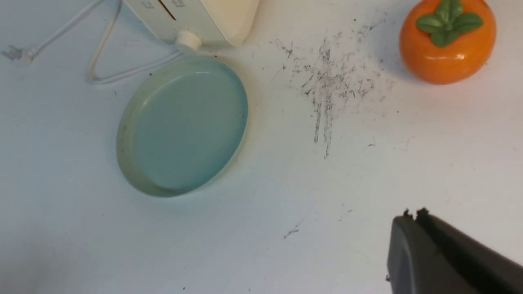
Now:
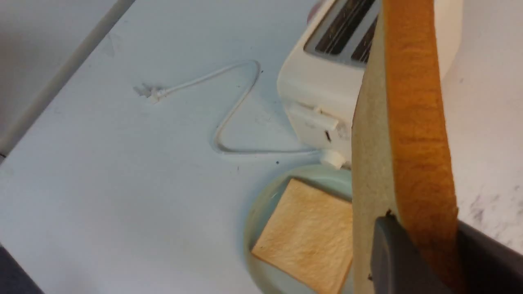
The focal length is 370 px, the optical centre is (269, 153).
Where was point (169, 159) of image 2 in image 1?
[49, 107]
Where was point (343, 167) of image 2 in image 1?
[200, 48]
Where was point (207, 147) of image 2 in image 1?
[83, 84]
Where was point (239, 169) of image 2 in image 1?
[115, 92]
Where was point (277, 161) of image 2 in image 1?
[150, 73]
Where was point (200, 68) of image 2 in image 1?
[67, 17]
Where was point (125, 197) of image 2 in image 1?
[12, 156]
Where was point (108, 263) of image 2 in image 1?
[5, 221]
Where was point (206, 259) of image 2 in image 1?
[97, 181]
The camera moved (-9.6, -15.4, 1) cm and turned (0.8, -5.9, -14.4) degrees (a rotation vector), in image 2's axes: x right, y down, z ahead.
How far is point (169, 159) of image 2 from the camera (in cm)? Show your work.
Same point in image 1: (49, 107)
Lens distortion: small
With the camera's turn undone = (49, 107) rotated by (-0.8, 5.9, 14.4) degrees = (114, 69)
Shift in y = 69 - 159 = -90 px
Pixels from centre = 69 - 153 = -84 px
Depth = (focal length × move down - pixels from centre × move ahead) / shift = (370 × (-15.4) - (-84) × 1) / (-90) = (-5698 - (-84)) / (-90) = -5614 / (-90) = 62.4 cm
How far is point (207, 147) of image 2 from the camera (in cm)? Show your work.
Same point in image 1: (83, 84)
Lens distortion: small
With the camera's turn undone = (83, 84) rotated by (-0.8, 5.9, 14.4) degrees = (150, 55)
Shift in y = 55 - 147 = -92 px
Pixels from centre = 55 - 153 = -98 px
Depth = (focal length × move down - pixels from centre × move ahead) / shift = (370 × (-15.4) - (-98) × 1) / (-92) = (-5698 - (-98)) / (-92) = -5600 / (-92) = 60.9 cm
